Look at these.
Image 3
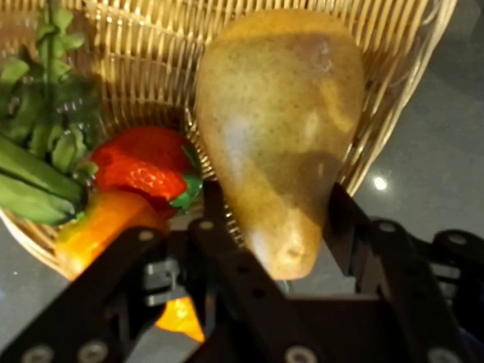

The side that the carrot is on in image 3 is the left.
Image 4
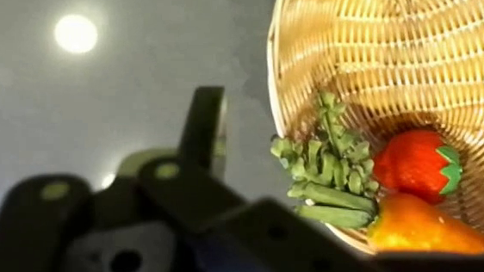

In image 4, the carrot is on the right.
